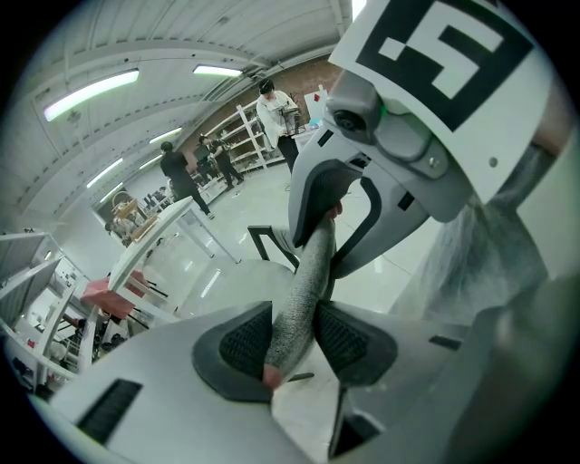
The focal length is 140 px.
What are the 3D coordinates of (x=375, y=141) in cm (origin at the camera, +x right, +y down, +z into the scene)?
(5.0, -5.4, 6.4)

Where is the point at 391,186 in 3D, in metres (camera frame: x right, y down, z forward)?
(0.062, -0.029, 0.071)

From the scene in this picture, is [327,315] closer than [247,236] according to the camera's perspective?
Yes

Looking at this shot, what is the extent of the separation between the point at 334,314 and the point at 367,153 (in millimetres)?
107

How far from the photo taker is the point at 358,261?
0.331 ft

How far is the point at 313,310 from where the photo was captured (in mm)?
94

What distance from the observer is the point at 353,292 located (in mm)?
842

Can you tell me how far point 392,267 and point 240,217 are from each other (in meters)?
2.04

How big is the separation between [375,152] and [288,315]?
0.12m

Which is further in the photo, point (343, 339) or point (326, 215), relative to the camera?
point (326, 215)

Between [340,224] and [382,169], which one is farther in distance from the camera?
[340,224]

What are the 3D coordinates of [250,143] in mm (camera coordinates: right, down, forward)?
(-1288, -2831, 3770)

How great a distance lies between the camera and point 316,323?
0.309ft

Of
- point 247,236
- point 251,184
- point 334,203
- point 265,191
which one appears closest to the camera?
point 334,203

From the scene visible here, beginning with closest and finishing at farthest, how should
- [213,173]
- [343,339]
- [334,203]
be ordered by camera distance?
[343,339] < [334,203] < [213,173]

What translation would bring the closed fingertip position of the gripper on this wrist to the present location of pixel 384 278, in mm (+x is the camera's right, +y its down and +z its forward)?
(645, 267, 712)

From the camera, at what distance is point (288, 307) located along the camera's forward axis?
9.5cm

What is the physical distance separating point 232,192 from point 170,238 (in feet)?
6.28

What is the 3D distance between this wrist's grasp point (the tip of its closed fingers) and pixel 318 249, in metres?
0.04

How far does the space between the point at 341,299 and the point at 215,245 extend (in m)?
1.70

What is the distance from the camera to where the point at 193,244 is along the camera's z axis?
6.619 ft

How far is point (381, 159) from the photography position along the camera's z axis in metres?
0.07

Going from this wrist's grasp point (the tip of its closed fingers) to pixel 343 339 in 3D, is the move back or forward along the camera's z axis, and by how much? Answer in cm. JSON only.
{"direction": "back", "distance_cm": 4.4}

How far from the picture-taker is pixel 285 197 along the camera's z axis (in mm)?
2102

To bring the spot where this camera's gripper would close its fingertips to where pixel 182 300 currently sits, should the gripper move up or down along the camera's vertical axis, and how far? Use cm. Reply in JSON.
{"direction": "down", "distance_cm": 69.2}

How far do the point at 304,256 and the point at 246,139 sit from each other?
4810 millimetres

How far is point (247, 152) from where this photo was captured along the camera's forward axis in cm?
398.9
